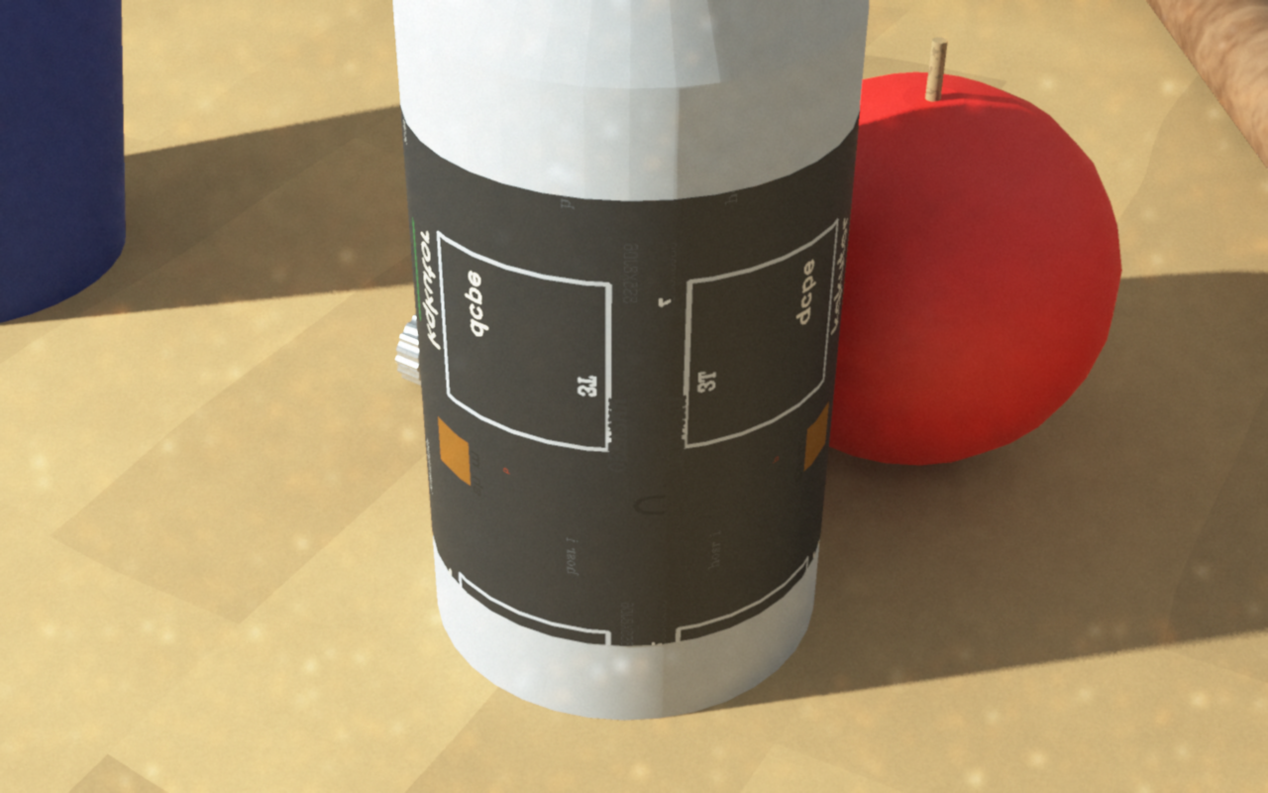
The difference in camera distance, the spot at pixel (549, 694) minus the spot at pixel (561, 71), is six centimetres.
Comparing the spot at pixel (532, 333) and the spot at pixel (841, 378), the more distant object is the spot at pixel (841, 378).
The spot at pixel (908, 450) lies at roughly twenty-nine centimetres from the camera.
Going straight from the spot at pixel (532, 333) to the spot at pixel (549, 694) covers six centimetres.
In camera coordinates, the spot at pixel (470, 641) has a depth of twenty-six centimetres.
